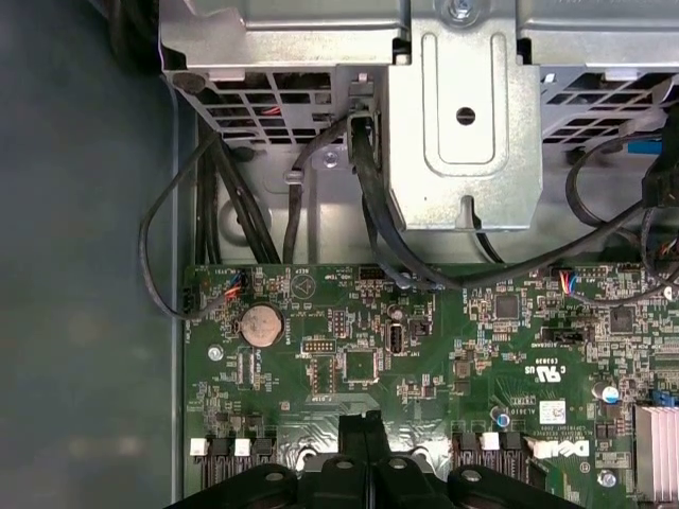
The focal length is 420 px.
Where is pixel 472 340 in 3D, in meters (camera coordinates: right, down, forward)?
(0.068, 0.041, 0.210)

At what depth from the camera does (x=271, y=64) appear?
13.5 cm

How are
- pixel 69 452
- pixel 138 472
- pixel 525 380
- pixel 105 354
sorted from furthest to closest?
pixel 525 380 → pixel 138 472 → pixel 105 354 → pixel 69 452

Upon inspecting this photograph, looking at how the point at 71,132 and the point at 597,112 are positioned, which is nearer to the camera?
the point at 71,132

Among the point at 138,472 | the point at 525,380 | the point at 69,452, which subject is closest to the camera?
the point at 69,452

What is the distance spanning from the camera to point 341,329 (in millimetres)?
211

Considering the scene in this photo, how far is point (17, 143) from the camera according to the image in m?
0.106

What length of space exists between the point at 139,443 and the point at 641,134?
10.27 inches

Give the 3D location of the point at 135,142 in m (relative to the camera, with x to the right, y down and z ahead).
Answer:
(-0.081, -0.047, 0.168)

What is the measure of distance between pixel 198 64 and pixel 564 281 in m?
0.176

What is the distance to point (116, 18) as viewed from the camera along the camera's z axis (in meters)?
0.135

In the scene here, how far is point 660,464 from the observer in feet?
0.654

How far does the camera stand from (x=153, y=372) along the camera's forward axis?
7.21 inches

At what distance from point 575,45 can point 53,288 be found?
176mm

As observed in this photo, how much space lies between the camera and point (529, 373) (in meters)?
0.210

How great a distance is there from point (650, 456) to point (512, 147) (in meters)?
0.175

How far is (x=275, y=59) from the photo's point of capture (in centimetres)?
13.5

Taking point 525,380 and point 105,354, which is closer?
point 105,354

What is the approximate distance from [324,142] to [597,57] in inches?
4.45

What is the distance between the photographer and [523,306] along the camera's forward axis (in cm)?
21.1

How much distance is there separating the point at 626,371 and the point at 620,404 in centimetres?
1.7

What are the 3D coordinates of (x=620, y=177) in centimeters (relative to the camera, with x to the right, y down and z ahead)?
(15.4, -4.4, 22.7)
